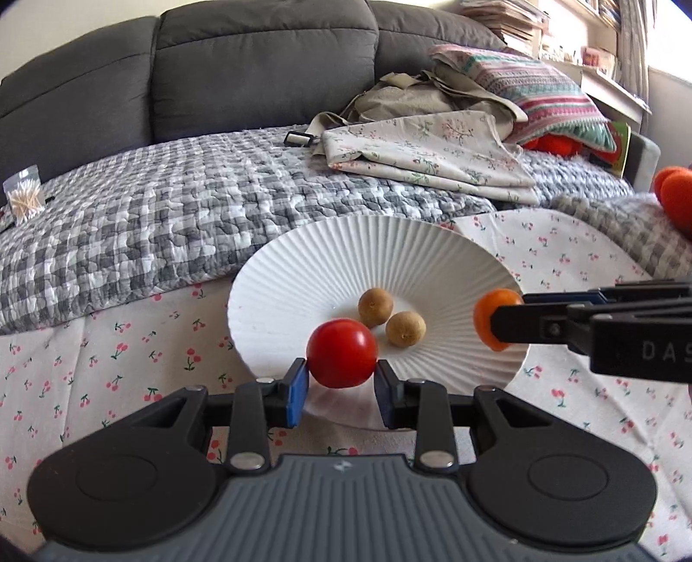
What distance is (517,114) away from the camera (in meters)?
0.453

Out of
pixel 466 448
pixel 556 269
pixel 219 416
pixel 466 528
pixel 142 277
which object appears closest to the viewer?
pixel 466 528

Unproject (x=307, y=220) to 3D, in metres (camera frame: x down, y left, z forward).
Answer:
(-0.070, 0.034, 0.314)

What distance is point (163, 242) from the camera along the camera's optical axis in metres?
0.274

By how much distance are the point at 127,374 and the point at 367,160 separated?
34.0cm

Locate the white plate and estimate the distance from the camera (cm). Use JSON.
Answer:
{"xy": [303, 260], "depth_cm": 27.3}

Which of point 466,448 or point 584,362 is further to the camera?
point 584,362

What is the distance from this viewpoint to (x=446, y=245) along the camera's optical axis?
0.280m

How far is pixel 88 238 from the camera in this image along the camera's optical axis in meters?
0.256

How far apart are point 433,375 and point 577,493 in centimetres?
15.3

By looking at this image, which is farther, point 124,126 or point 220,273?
point 124,126

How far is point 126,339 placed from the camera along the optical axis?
0.232 metres

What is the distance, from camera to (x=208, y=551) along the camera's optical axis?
1.39 inches

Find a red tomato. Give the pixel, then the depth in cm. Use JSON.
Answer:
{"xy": [342, 352], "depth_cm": 13.8}

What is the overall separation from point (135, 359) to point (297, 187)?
0.779ft

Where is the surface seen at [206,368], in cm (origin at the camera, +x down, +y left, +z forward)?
(5.6, 9.8, 21.5)

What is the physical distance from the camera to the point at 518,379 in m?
0.204

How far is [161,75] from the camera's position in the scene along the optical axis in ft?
1.869

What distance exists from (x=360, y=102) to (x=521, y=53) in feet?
1.587
